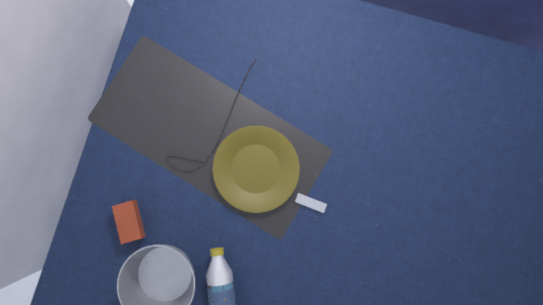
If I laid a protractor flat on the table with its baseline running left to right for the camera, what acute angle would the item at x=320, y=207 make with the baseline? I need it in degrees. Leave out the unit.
21

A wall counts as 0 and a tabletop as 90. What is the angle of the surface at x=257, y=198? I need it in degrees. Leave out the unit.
70

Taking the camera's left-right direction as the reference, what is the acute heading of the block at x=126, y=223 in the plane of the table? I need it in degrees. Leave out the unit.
74

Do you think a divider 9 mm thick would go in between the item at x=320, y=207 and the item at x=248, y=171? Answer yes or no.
yes

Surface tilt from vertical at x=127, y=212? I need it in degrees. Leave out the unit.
90

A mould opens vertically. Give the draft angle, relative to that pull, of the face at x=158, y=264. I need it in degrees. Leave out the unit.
90

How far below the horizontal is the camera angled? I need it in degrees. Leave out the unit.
85

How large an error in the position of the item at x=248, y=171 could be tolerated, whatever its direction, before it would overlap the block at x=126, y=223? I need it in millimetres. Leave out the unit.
189

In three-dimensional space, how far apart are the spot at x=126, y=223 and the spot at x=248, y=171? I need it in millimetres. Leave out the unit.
300

